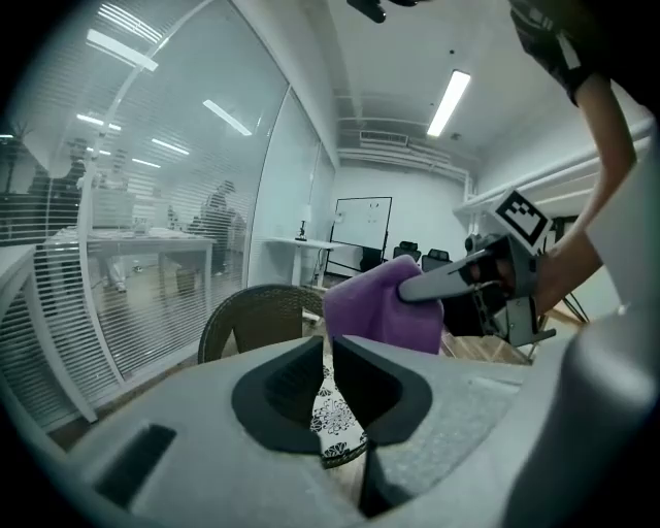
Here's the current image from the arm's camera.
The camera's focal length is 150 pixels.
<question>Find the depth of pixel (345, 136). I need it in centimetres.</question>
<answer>278.8 centimetres</answer>
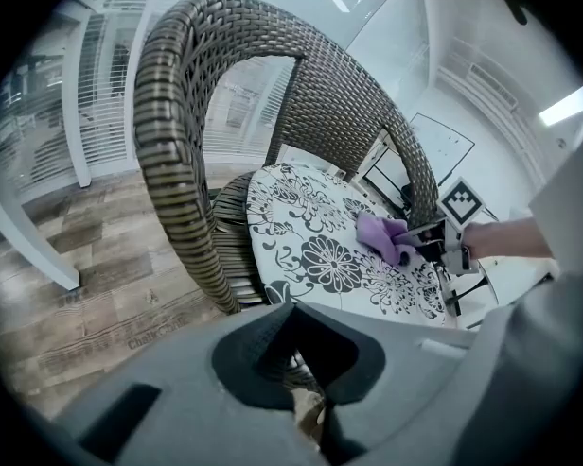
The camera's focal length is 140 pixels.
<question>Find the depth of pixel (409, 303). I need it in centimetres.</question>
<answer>16.6 centimetres</answer>
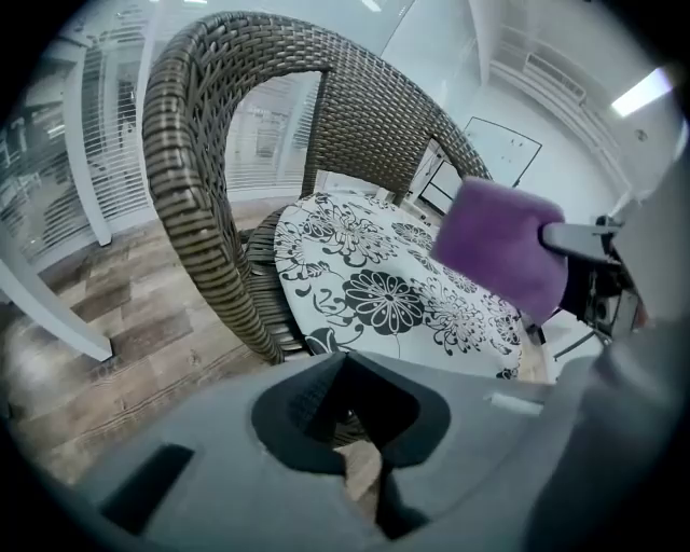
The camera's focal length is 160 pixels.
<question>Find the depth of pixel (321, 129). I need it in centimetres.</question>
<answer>22.1 centimetres</answer>
